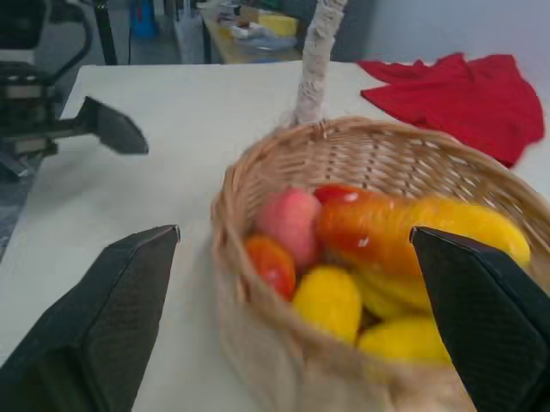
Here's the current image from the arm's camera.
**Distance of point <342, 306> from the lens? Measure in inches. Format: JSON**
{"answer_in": 7.4}

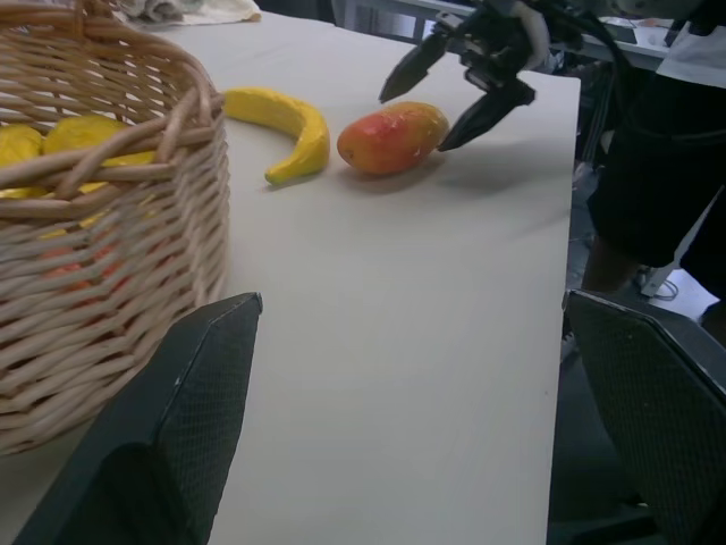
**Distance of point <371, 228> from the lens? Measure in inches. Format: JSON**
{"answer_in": 11.5}

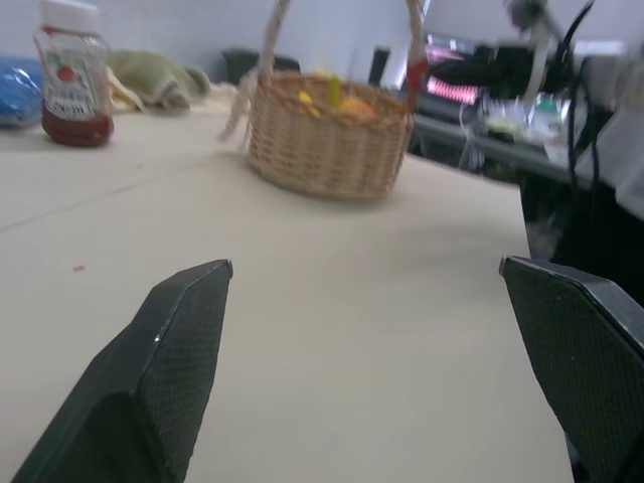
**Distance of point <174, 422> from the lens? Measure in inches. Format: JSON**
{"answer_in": 2.5}

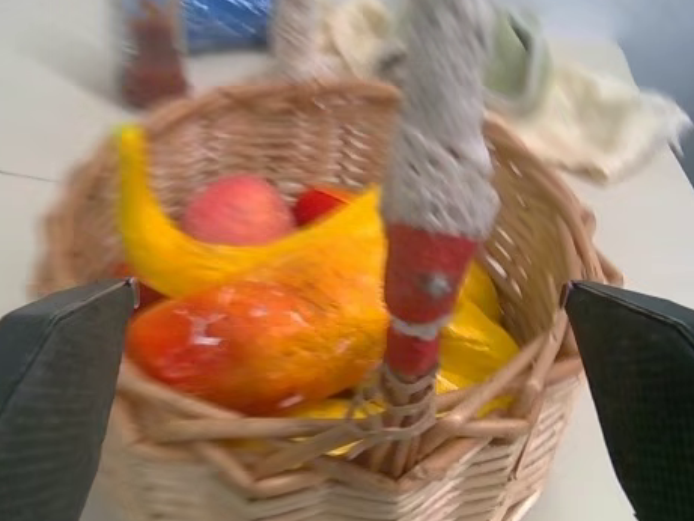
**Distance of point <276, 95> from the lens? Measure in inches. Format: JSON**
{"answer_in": 11.4}

